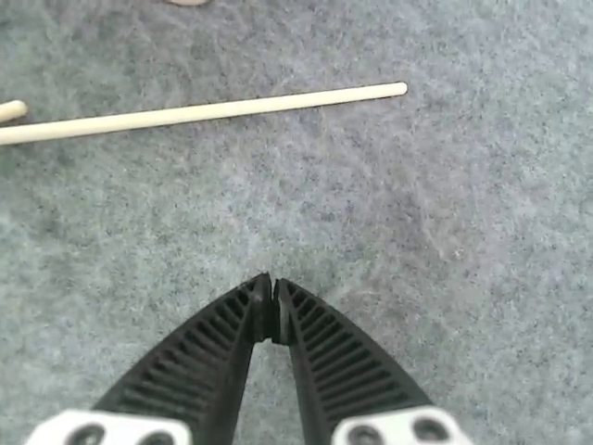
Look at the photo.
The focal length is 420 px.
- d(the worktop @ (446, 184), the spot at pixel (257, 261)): 98 mm.
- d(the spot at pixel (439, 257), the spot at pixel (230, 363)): 124 mm.
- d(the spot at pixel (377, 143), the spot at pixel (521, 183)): 79 mm.
